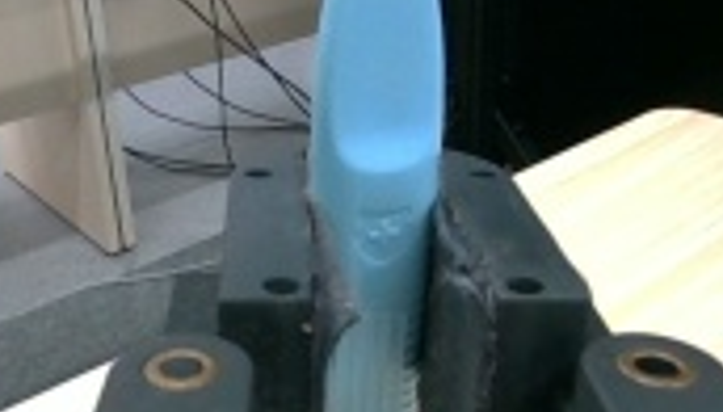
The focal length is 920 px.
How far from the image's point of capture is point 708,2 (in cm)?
119.7

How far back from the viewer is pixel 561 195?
535 millimetres

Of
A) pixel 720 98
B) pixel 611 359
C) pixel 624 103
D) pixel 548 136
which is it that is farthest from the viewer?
pixel 548 136

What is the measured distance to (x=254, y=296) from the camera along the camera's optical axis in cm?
7.7

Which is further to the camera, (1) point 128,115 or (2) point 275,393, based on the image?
(1) point 128,115

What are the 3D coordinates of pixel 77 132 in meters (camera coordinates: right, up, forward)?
(-0.566, 0.146, 1.774)

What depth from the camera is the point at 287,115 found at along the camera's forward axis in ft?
6.608

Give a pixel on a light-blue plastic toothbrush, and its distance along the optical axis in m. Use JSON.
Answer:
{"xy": [372, 107], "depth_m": 0.087}

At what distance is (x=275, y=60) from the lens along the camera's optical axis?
1.897 metres

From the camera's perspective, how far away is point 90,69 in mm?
1642

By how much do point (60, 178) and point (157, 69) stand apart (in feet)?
1.218

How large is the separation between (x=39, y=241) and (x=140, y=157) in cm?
33.9

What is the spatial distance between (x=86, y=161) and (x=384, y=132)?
1.789m

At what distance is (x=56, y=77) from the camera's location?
5.365 feet

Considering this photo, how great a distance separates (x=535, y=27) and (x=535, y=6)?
0.111ft

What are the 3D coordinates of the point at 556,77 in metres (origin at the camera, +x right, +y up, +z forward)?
(0.300, 0.200, 1.437)

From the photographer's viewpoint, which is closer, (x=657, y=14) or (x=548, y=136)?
(x=657, y=14)

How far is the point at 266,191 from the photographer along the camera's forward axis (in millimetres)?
98
